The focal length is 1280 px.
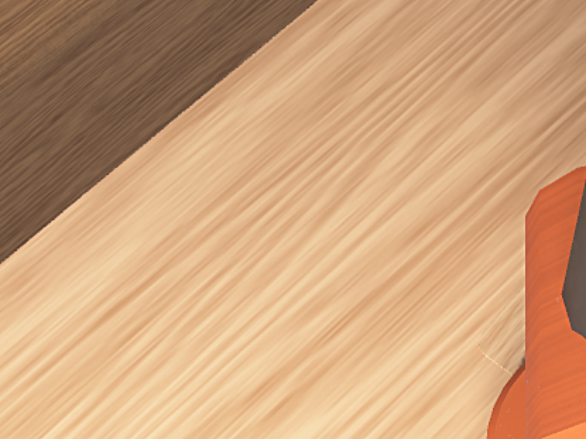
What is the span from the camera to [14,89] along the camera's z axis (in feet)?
5.44

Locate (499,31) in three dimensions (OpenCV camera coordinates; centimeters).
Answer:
(13.2, -12.1, 82.3)

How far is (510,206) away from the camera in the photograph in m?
0.76

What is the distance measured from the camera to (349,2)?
2.788ft

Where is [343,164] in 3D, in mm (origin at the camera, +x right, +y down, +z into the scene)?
(31, -34, 787)

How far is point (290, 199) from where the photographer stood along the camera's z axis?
77.9 cm

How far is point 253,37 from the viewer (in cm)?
165.4

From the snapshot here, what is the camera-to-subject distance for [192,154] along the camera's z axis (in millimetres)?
805

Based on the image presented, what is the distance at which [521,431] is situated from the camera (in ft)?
2.13

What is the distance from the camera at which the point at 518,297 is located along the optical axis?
72.6 centimetres

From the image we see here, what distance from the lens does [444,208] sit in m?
0.76
